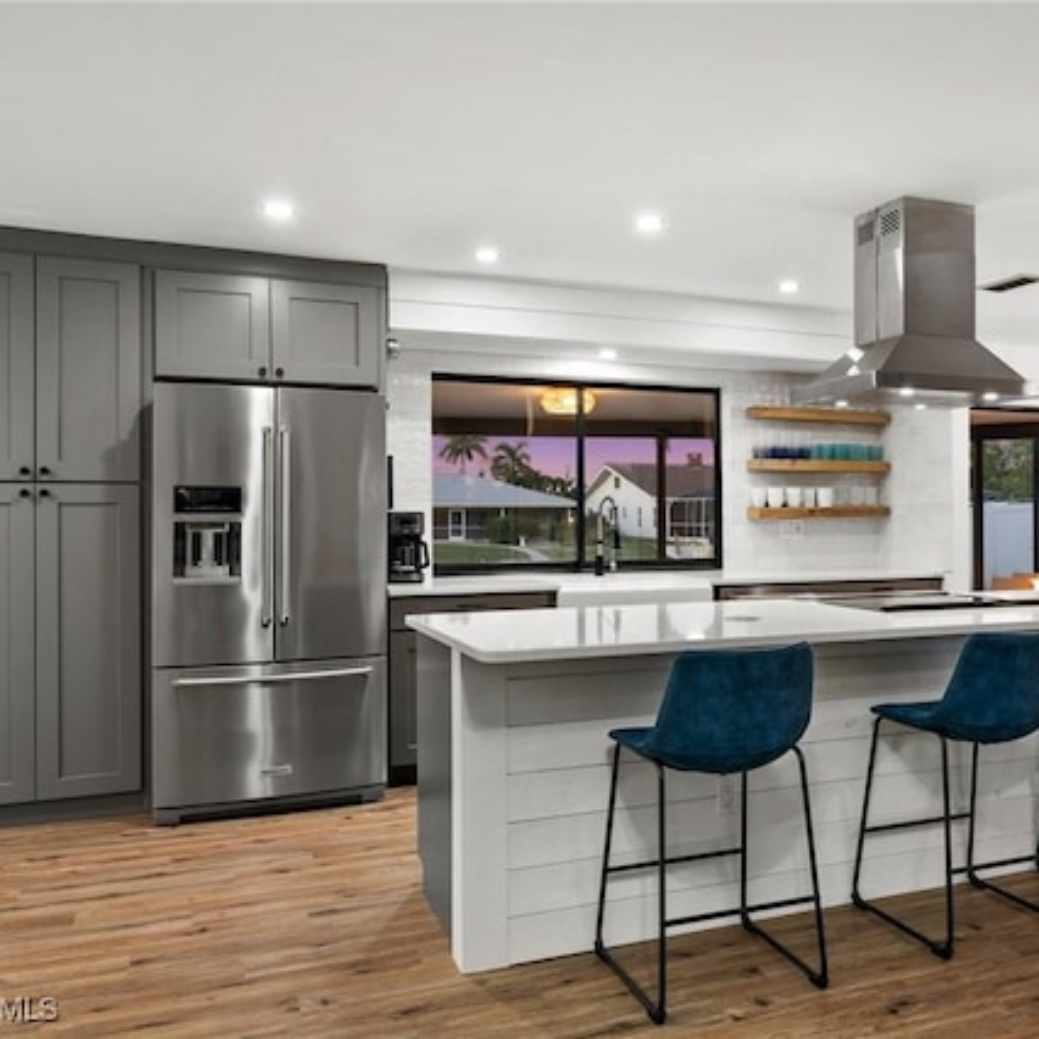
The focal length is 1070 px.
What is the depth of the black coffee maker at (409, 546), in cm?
544.1
